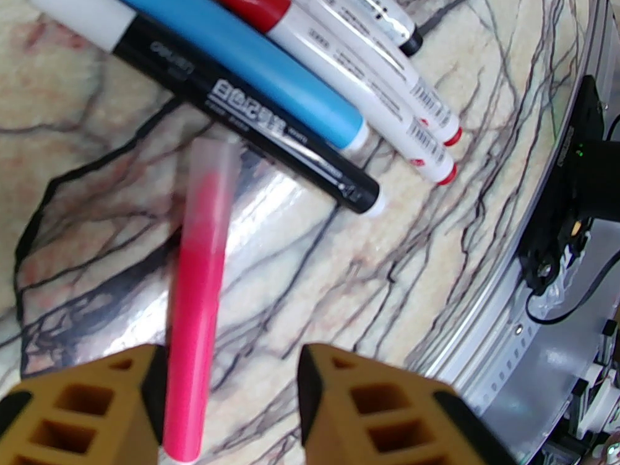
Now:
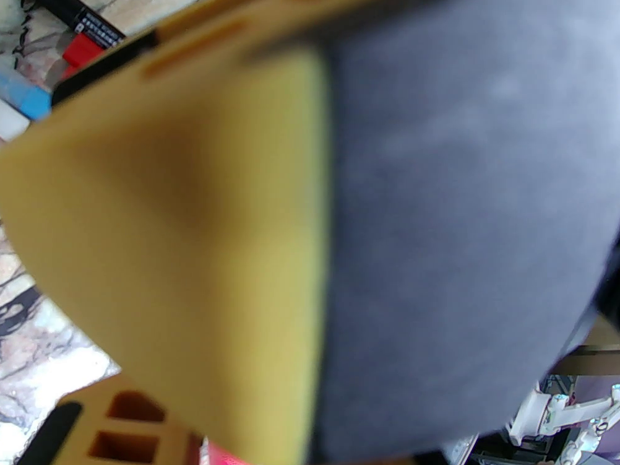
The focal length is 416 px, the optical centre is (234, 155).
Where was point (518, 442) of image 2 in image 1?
[581, 435]
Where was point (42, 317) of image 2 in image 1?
[139, 311]
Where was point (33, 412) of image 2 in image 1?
hidden
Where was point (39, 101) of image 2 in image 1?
out of view
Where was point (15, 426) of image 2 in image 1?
hidden
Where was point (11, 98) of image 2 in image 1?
out of view
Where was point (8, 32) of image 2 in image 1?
out of view
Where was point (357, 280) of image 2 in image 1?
out of view
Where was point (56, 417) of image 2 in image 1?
on the gripper
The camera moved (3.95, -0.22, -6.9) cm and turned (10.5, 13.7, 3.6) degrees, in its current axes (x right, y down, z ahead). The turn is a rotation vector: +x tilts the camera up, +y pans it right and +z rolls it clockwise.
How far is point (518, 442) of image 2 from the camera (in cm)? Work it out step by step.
Same point in image 1: (581, 435)
Lens distortion: too large to triangulate
Estimated depth ≈ 56.2 cm
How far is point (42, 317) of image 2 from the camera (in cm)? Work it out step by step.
Same point in image 1: (139, 311)
Lens distortion: too large to triangulate
Estimated depth ≈ 18.0 cm
